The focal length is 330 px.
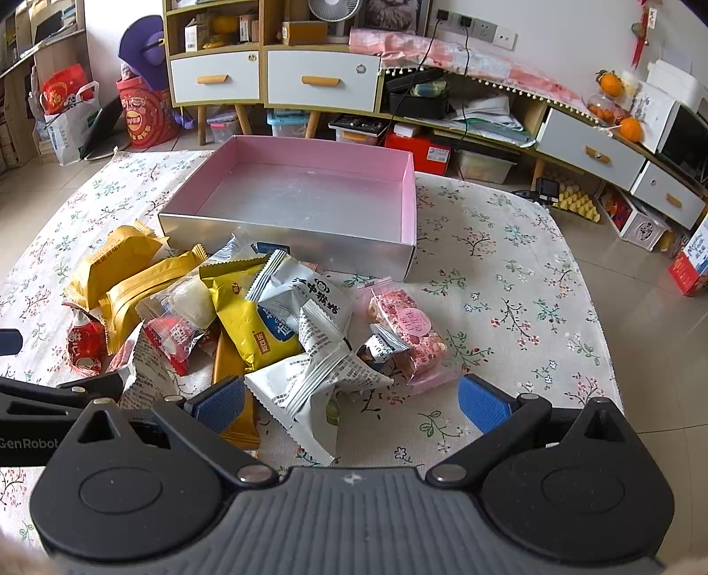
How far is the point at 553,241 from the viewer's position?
38.5cm

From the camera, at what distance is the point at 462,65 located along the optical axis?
0.765 metres

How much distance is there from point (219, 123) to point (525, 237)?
115.2 centimetres

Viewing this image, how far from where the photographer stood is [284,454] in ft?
0.650

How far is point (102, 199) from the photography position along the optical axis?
37.2 centimetres

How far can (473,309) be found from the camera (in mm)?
295

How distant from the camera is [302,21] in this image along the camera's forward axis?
74.1cm

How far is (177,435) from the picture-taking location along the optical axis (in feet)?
0.215

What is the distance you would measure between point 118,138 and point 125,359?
165.4 centimetres

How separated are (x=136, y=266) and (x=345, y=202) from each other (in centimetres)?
24.4

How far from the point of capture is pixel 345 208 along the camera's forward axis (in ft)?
1.222

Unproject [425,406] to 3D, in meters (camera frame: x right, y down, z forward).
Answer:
(0.055, 0.078, 0.230)

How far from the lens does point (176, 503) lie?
0.043 meters

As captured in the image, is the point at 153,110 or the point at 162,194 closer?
the point at 162,194

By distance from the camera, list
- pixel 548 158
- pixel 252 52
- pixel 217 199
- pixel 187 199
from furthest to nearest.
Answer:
pixel 548 158
pixel 252 52
pixel 217 199
pixel 187 199

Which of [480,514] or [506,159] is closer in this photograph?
[480,514]

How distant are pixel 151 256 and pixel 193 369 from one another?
0.433 feet

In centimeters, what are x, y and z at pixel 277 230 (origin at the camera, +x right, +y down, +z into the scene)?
(-6.4, -6.1, 27.5)

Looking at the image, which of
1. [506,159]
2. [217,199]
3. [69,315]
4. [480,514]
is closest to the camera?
[480,514]

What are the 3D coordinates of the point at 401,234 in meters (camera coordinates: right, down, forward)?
(0.054, -0.072, 0.349)

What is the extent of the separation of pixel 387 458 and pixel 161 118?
1480mm

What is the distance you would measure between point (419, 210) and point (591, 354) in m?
0.261

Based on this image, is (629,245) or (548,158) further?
(629,245)
